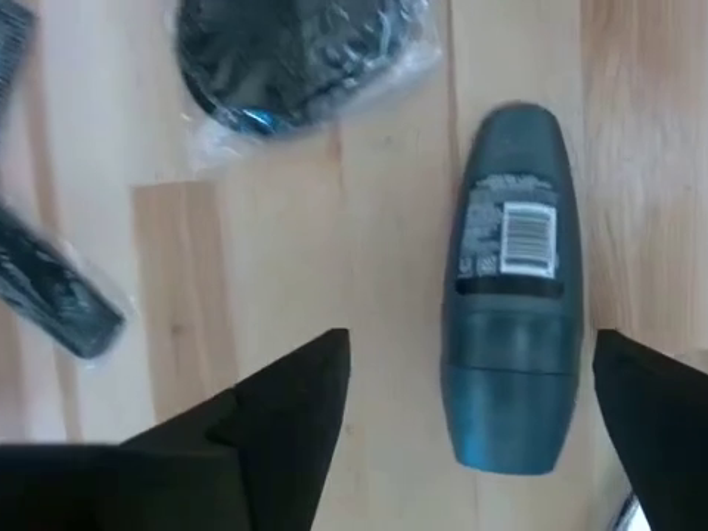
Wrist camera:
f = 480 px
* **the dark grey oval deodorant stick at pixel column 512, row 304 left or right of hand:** right
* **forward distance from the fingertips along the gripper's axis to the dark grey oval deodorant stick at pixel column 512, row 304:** 30 millimeters
